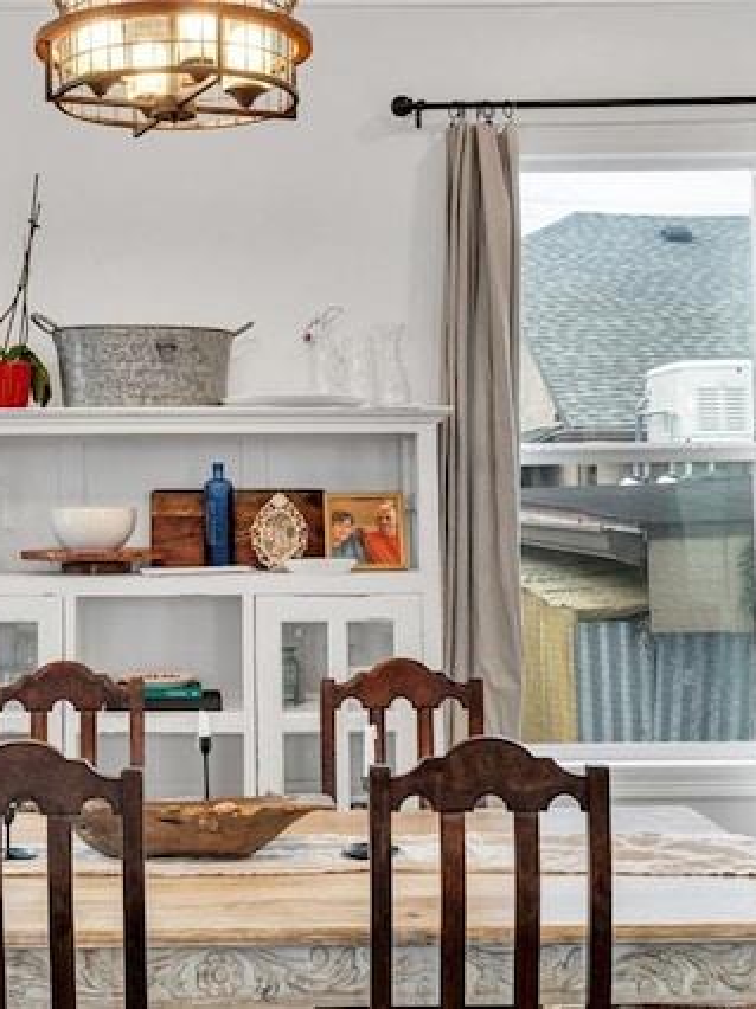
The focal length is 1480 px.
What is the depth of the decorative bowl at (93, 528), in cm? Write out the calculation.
Opposite edges: (52, 526), (135, 526)
Real size ≈ 21.2 cm
Size in the image = 135 − 52 = 83 px
Distance from the camera = focal length × real size ÷ size in the image = 1480 × 21.2 ÷ 83 = 378.0 cm
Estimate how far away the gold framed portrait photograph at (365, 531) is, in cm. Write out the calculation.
Opposite edges: (325, 531), (407, 531)
Real size ≈ 21.6 cm
Size in the image = 407 − 325 = 82 px
Distance from the camera = focal length × real size ÷ size in the image = 1480 × 21.6 ÷ 82 = 389.9 cm
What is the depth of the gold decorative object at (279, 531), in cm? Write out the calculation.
Opposite edges: (279, 492), (279, 570)
Real size ≈ 20.6 cm
Size in the image = 570 − 492 = 78 px
Distance from the camera = focal length × real size ÷ size in the image = 1480 × 20.6 ÷ 78 = 390.9 cm
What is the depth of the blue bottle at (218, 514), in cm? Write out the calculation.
Opposite edges: (218, 461), (218, 566)
Real size ≈ 27.6 cm
Size in the image = 566 − 461 = 105 px
Distance from the camera = focal length × real size ÷ size in the image = 1480 × 27.6 ÷ 105 = 389.0 cm
